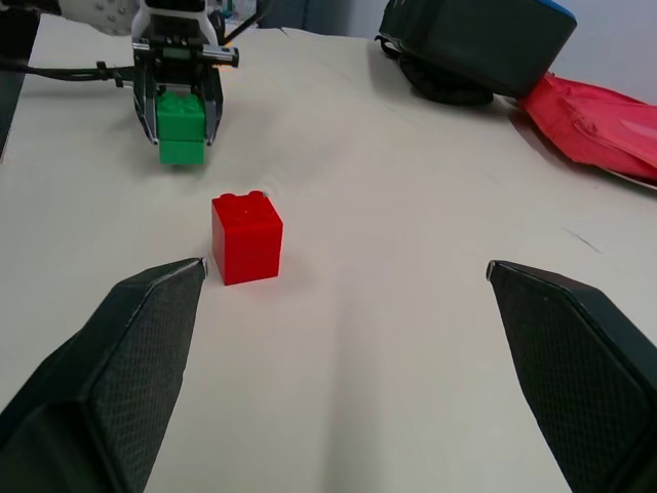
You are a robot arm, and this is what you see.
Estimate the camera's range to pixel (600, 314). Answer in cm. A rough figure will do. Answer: 7cm
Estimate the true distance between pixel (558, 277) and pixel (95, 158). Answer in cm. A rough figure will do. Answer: 32cm
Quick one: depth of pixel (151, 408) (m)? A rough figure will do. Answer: 0.07m
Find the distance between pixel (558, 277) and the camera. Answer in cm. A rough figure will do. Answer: 8cm
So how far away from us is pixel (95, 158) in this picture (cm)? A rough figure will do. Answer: 30cm
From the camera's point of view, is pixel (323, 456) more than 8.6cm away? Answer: yes
